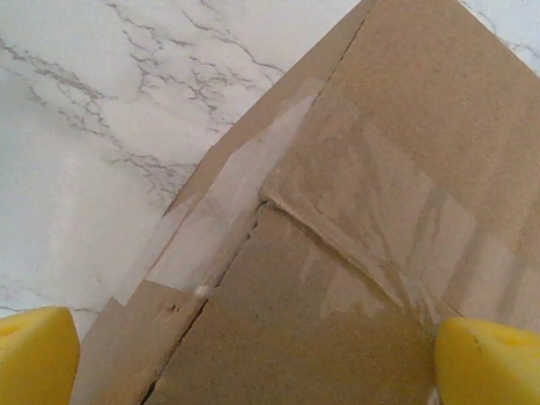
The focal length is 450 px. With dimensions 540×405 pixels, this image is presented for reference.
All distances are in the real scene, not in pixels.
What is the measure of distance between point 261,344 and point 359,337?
0.020m

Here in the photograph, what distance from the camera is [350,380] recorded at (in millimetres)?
88

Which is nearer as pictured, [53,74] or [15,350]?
[15,350]

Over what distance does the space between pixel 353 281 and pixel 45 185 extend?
0.589 ft

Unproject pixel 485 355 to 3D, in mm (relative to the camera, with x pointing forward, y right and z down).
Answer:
(78, 36, 26)

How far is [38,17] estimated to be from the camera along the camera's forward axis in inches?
8.84

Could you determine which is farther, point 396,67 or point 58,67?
point 58,67

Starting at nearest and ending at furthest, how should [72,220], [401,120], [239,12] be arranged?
1. [401,120]
2. [72,220]
3. [239,12]

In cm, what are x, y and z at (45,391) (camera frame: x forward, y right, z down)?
(8.2, -4.1, 3.5)

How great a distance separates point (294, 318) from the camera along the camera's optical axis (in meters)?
0.085

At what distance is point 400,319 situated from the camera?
9.3 centimetres

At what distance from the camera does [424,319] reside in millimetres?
95

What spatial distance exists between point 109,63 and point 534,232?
0.690ft

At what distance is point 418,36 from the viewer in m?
0.099

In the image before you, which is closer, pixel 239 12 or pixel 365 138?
pixel 365 138

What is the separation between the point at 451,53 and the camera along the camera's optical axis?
10.2 centimetres

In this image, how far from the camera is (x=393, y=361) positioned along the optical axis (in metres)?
0.092

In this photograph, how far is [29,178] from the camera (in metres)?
0.211

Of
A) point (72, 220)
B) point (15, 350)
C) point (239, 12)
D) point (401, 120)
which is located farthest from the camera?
point (239, 12)

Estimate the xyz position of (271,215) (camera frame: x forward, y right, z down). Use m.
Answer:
(0.080, 0.000, 0.002)

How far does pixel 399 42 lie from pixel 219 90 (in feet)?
0.567

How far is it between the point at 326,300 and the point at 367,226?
0.053 ft
